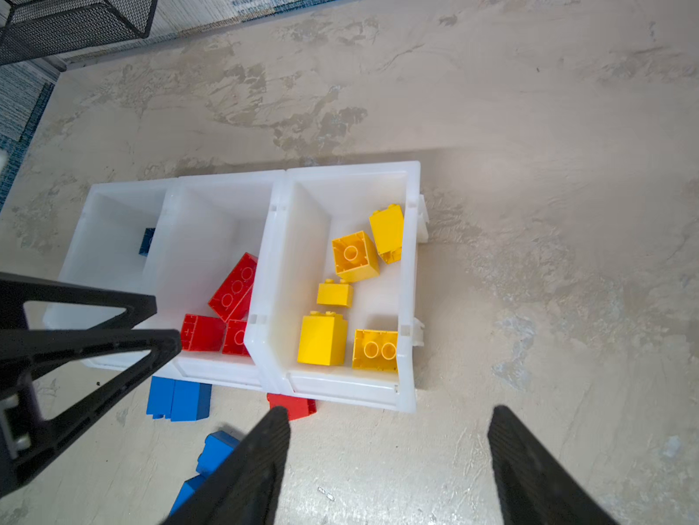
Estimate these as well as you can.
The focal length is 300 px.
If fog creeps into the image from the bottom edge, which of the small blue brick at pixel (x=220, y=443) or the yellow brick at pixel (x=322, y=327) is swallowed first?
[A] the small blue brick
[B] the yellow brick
A
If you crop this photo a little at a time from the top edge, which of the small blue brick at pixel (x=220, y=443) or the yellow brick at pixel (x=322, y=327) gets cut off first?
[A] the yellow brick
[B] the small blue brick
A
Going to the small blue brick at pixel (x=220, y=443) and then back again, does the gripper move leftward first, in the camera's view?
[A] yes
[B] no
A
